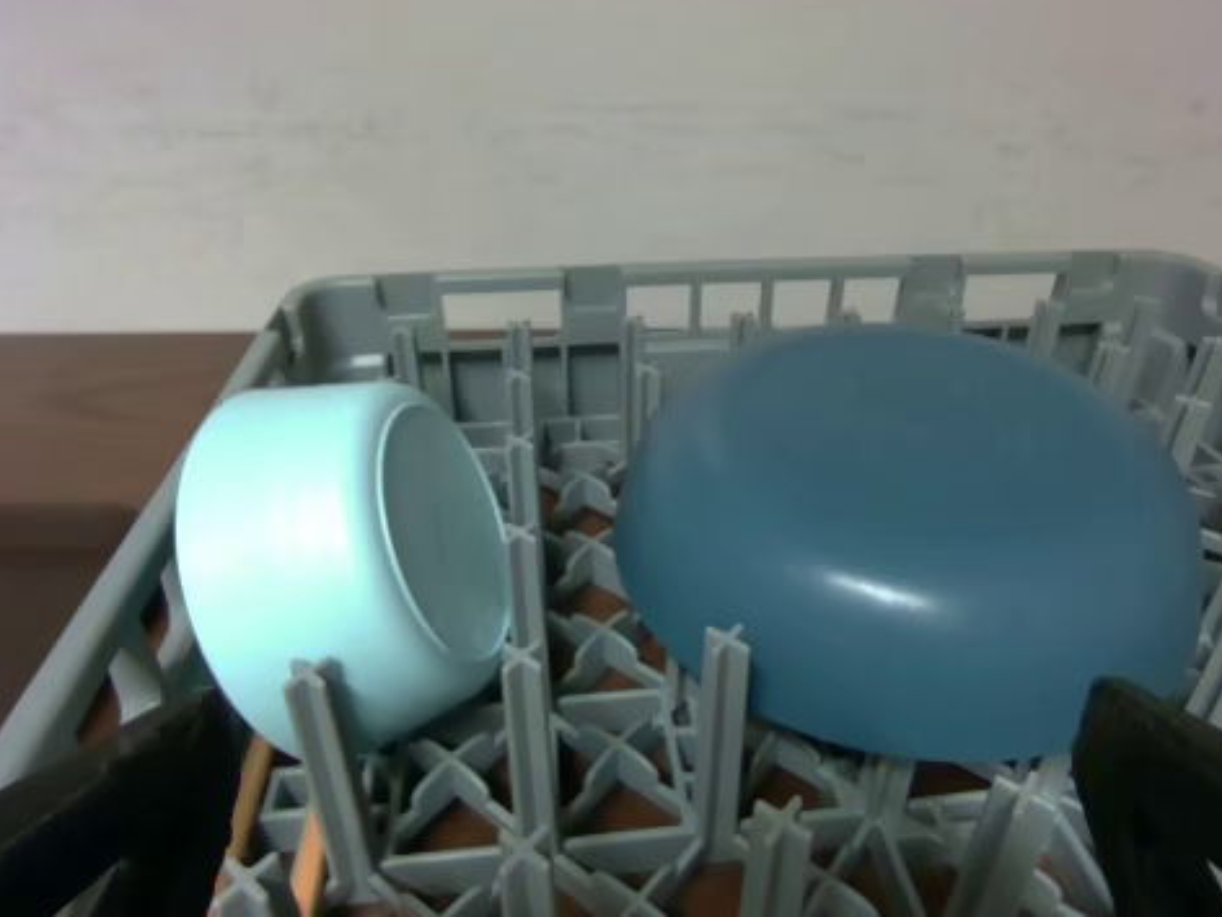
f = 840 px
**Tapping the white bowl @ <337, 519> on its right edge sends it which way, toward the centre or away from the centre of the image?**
Away from the centre

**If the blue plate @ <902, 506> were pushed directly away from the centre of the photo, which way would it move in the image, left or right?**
Right

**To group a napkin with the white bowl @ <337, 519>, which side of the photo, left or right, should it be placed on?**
Left

